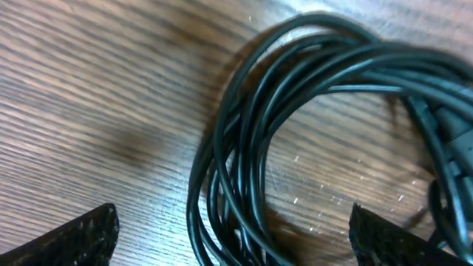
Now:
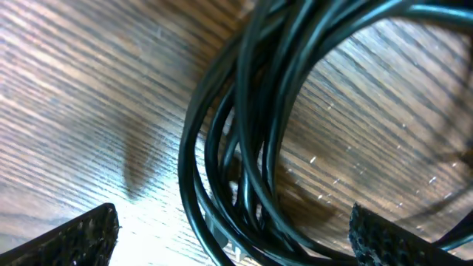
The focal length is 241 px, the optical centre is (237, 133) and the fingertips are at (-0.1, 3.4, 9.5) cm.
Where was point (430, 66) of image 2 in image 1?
[362, 115]
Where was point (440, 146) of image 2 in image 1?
[396, 170]
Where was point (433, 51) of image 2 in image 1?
[360, 105]
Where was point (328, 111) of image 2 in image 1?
[296, 162]
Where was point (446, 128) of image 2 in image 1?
[393, 156]
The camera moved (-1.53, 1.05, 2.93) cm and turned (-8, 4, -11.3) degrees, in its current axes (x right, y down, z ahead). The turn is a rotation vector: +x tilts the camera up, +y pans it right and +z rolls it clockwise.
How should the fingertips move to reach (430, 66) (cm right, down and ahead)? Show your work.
Match in image 1: (362, 115)
Lens distortion: small
With the camera's turn undone = (362, 115) rotated by (8, -4, 11.3) degrees = (347, 105)
Disparity in x = 347 - 430 = -83 px
Pixels from centre = 347 - 237 = 110 px
Depth = (focal length · move right - pixels from centre · move ahead) / disparity = (241 · (-1.53) - 110 · 2.93) / (-83) = (-368.73 - 322.3) / (-83) = -691.03 / (-83) = 8.3 cm
Right of the camera ≈ 6.8 cm
Down from the camera ≈ -2.4 cm
Offset = (right, down, depth) - fingertips = (6.8, -2.4, 8.3) - (-0.1, 3.4, 9.5) = (6.9, -5.8, -1.2) cm
Between the fingers? no
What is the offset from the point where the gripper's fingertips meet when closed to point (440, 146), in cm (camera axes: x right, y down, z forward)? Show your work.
Match in image 1: (396, 170)
Lens distortion: small
With the camera's turn undone = (396, 170) rotated by (8, -4, 11.3) degrees = (364, 162)
Disparity in x = 364 - 440 = -76 px
Pixels from centre = 364 - 237 = 127 px
Depth = (focal length · move right - pixels from centre · move ahead) / disparity = (241 · (-1.53) - 127 · 2.93) / (-76) = (-368.73 - 372.11) / (-76) = -740.84 / (-76) = 9.7 cm
Right of the camera ≈ 8.4 cm
Down from the camera ≈ 0.5 cm
Offset = (right, down, depth) - fingertips = (8.4, 0.5, 9.7) - (-0.1, 3.4, 9.5) = (8.5, -2.9, 0.2) cm
Between the fingers? no
